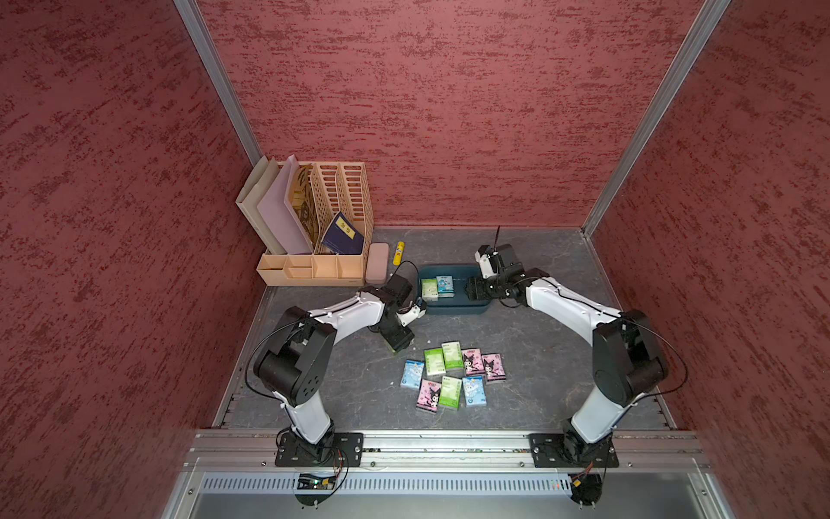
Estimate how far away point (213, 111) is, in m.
0.83
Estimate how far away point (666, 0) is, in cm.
71.6
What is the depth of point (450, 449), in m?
0.77
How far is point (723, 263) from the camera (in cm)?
71.1
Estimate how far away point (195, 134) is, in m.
0.77
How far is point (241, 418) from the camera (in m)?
0.80
